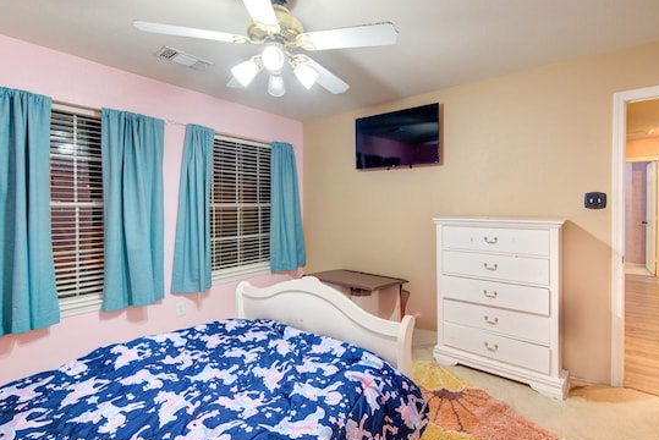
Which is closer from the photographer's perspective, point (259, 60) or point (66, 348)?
point (259, 60)

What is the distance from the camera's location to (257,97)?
3.26 meters

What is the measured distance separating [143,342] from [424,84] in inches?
113

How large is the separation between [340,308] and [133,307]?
191cm

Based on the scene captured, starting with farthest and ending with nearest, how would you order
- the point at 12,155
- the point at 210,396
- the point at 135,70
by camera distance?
the point at 135,70 > the point at 12,155 > the point at 210,396

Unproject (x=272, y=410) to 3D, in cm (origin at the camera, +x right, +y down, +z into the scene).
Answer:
(-22, 72, 126)

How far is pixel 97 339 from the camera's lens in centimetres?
259

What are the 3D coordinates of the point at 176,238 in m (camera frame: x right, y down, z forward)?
(-1.38, 0.17, 3.03)

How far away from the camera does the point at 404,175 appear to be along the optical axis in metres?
3.31

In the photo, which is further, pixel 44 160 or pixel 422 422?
pixel 44 160

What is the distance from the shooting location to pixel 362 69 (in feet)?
8.41

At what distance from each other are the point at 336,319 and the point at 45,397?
4.32 feet

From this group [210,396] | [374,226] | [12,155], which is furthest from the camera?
[374,226]

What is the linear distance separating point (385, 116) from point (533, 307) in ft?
7.11

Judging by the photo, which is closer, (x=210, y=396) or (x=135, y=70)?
(x=210, y=396)

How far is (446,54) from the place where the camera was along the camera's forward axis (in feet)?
7.60

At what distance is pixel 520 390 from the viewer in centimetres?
228

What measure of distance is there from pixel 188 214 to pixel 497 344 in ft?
9.28

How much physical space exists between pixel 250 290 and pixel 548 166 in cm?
246

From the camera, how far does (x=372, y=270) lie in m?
3.59

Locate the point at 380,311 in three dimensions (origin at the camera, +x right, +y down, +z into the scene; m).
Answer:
(0.52, 0.90, 3.23)

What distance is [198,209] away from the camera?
3127mm

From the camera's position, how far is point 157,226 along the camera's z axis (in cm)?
285
